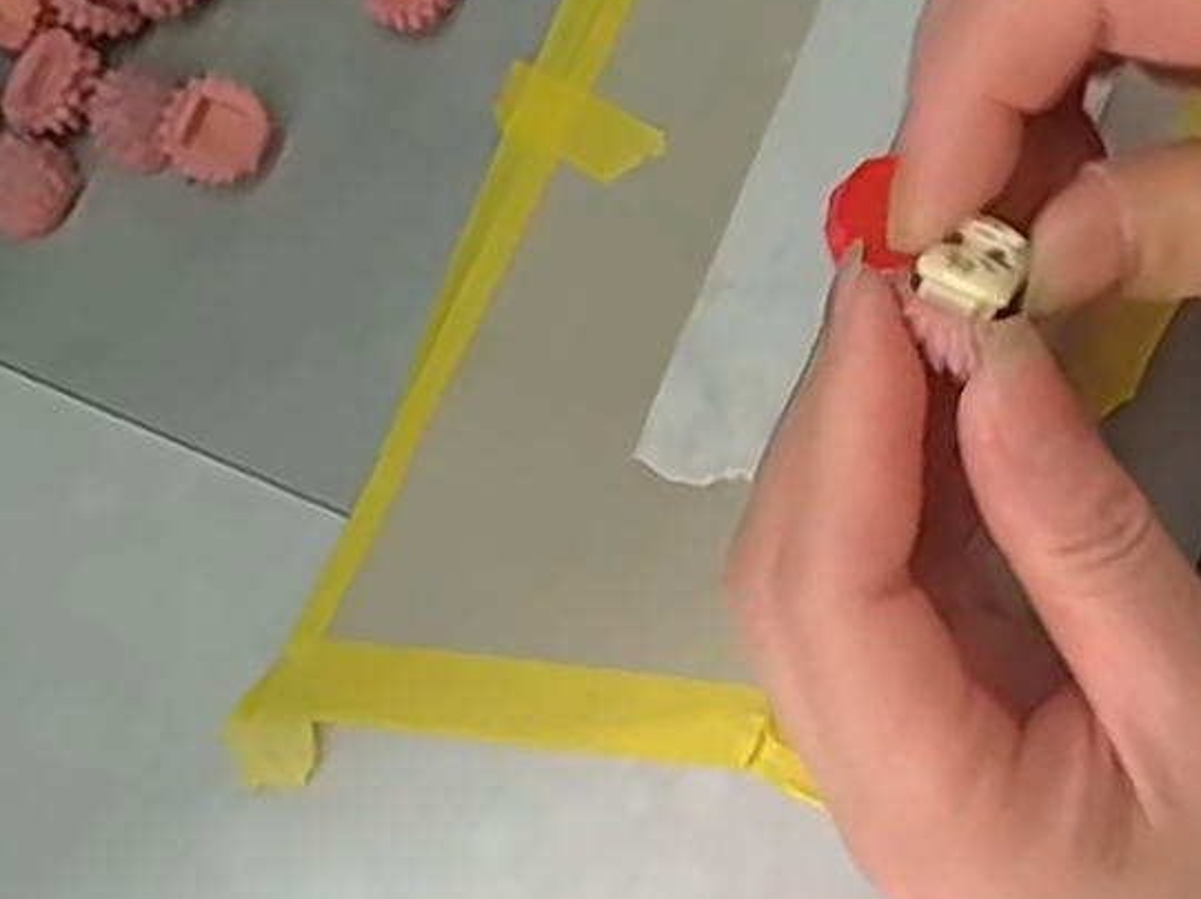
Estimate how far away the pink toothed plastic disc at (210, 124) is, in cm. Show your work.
Opposite edges: (157, 133), (276, 133)
Physical size ≈ 2.3 cm
Size in the image = 276 - 157 = 119 px
Focal length ≈ 1410 px
Depth = focal length × physical size / size in the image = 1410 × 2.3 / 119 = 27.3 cm
